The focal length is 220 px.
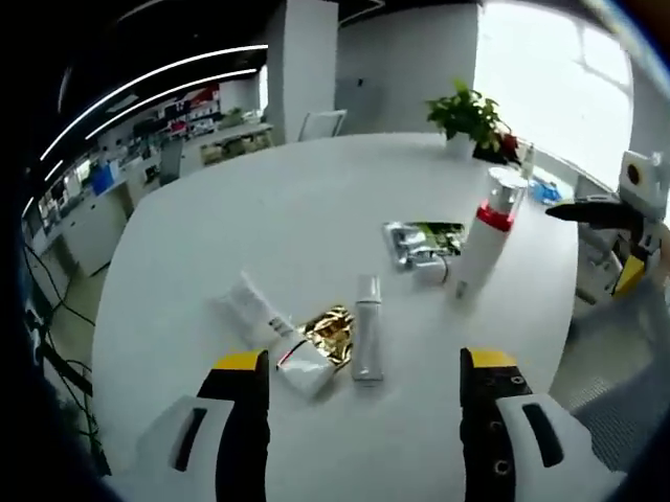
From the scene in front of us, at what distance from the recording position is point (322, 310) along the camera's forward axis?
0.246 m

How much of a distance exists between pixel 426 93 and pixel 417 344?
2.698 m

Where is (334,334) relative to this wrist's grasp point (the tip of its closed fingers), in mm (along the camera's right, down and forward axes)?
(-22, 29, 96)

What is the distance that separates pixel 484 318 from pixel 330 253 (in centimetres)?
22.9

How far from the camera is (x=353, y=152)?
0.785 m

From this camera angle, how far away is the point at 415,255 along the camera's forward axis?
12.52 inches

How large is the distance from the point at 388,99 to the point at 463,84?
197.6 centimetres

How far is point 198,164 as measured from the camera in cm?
153.2

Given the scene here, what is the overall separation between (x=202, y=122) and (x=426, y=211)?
5017 mm

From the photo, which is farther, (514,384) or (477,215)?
(477,215)

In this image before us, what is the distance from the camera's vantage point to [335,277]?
0.935ft

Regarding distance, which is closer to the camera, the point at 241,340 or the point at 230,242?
the point at 241,340

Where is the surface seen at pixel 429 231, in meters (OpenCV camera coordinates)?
(0.123, -0.044, 0.364)

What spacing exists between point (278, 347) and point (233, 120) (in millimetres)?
4260

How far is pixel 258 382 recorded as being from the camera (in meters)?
0.076

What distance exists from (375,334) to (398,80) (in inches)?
115.38

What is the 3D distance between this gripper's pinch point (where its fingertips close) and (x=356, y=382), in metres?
0.088

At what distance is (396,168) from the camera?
63.6 centimetres

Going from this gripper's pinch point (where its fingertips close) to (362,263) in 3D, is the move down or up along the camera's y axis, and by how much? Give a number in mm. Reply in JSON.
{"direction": "up", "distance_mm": 43}

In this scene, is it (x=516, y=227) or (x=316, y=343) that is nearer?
(x=316, y=343)

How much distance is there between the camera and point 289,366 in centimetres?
16.4

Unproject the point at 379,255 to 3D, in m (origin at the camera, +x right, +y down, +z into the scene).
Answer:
(0.031, -0.003, 0.322)

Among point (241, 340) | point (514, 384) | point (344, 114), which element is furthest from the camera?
point (344, 114)

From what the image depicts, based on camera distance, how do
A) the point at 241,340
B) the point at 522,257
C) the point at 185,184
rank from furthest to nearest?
the point at 185,184 → the point at 522,257 → the point at 241,340

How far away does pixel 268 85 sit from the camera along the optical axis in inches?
76.31

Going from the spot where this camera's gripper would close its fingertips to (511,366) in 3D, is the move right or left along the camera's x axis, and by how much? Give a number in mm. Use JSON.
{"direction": "right", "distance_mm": 72}

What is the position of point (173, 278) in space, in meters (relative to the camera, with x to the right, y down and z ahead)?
(-0.296, 0.034, 0.263)
